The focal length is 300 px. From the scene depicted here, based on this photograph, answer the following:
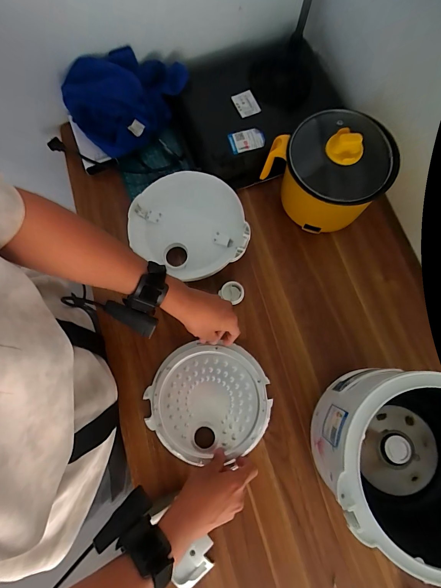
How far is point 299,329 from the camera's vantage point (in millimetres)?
547

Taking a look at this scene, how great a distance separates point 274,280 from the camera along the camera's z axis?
563mm

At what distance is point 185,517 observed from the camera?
13.95 inches

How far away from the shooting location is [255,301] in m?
0.551

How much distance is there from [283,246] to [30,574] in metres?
0.610

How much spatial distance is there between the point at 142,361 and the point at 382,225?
0.495 metres

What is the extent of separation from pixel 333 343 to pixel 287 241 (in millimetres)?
209

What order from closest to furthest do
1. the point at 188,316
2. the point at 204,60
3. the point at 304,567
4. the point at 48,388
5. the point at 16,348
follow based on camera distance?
1. the point at 16,348
2. the point at 48,388
3. the point at 188,316
4. the point at 304,567
5. the point at 204,60

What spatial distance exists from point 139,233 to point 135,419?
0.337 metres

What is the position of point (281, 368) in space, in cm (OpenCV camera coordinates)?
(10.9, 13.4, 53.6)

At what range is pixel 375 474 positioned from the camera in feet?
1.369

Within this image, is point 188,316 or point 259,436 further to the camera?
point 259,436

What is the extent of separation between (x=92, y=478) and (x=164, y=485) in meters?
0.115

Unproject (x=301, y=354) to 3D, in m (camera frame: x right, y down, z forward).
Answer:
(0.147, 0.110, 0.541)

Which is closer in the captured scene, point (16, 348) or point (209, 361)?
point (16, 348)

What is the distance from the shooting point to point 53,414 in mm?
285

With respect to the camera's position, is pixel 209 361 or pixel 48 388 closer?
pixel 48 388

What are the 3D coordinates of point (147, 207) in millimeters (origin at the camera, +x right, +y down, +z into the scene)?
(-137, -162, 560)

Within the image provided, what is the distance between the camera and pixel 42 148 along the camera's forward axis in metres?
0.668

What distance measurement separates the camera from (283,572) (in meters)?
0.455

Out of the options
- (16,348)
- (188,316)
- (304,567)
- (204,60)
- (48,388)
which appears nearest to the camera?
(16,348)

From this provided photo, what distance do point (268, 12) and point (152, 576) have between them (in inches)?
37.18

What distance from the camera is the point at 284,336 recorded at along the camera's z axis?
21.59 inches
